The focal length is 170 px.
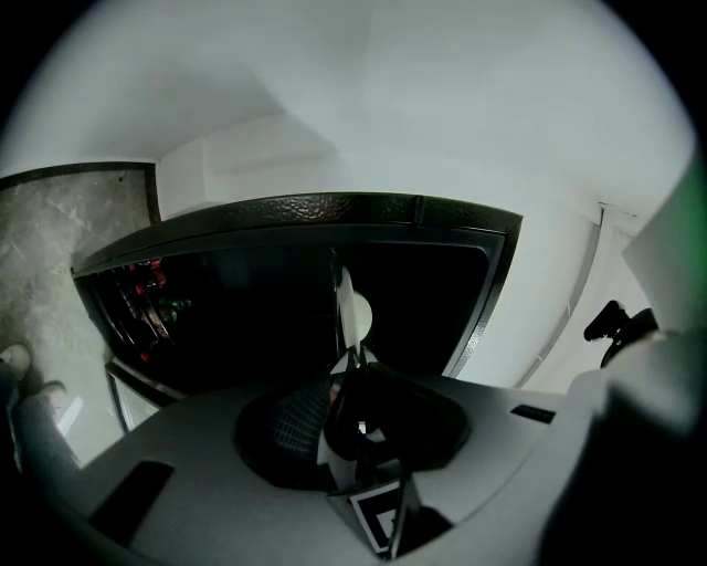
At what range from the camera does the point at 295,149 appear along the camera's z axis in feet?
1.301

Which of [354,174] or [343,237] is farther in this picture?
[354,174]

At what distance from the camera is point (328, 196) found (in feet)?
0.323

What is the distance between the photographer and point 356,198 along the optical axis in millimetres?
99

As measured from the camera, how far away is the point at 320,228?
0.106 metres

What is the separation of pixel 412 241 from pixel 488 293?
0.091 m

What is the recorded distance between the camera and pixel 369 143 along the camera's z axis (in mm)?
400

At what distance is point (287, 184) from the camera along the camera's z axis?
44.1cm

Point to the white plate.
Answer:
[350, 313]

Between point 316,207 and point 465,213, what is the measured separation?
0.341 feet

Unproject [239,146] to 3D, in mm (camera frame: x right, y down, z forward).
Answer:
(-362, -424, 366)

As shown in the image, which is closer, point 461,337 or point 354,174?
point 461,337

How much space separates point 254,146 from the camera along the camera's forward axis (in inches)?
14.77

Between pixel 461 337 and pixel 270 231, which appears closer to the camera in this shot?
pixel 270 231

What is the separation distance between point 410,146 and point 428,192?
15.3 centimetres

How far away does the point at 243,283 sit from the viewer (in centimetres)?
45.1

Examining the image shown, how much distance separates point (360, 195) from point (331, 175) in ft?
1.430

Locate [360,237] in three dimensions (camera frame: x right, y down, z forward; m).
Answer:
(0.003, -0.031, 0.109)
